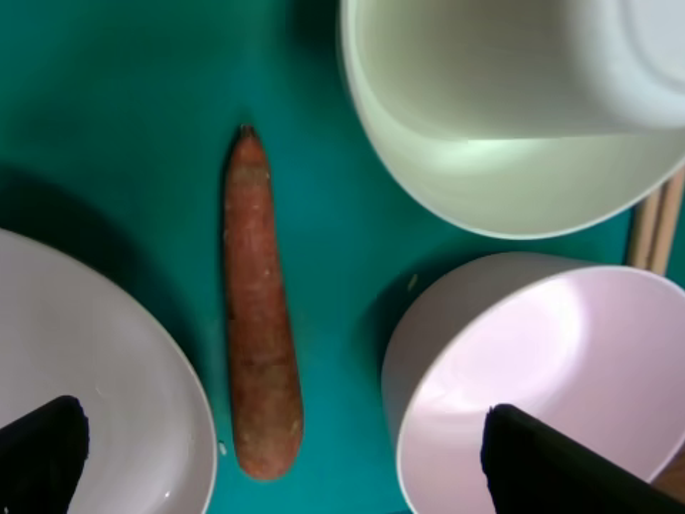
How far is it from the fingertips to the carrot @ (267, 414) (centimetres)? Answer in JSON. -> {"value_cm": 7}
